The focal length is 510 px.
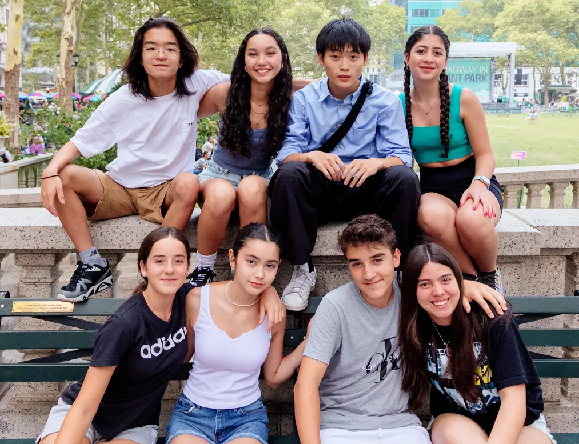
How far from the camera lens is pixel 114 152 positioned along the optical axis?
10305 millimetres

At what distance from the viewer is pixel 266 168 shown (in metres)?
3.11

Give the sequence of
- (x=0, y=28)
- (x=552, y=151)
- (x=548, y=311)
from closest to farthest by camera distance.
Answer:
1. (x=548, y=311)
2. (x=0, y=28)
3. (x=552, y=151)

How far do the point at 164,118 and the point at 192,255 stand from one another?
2.07 m

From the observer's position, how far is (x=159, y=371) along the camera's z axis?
7.73ft

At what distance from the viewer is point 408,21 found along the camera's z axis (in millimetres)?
39156

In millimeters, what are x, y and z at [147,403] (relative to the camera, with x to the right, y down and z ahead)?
(-652, 833, 2367)

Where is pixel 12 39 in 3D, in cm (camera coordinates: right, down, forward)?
(-827, -544, 1537)

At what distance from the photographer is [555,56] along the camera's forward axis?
28375 mm

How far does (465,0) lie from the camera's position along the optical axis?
118ft

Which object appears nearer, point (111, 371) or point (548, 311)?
point (111, 371)

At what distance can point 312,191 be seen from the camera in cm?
262

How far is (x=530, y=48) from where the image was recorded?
94.6 ft

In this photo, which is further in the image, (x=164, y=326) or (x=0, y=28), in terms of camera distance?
(x=0, y=28)

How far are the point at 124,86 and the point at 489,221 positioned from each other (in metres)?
2.24

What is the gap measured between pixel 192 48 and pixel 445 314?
2.09m

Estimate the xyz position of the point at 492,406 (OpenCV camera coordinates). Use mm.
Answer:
(901, 815, 2281)

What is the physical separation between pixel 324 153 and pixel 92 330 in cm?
151

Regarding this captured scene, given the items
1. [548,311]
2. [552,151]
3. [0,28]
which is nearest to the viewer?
[548,311]

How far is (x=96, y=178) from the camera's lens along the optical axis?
9.40 feet

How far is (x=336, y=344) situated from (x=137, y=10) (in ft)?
87.2

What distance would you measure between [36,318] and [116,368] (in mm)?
712
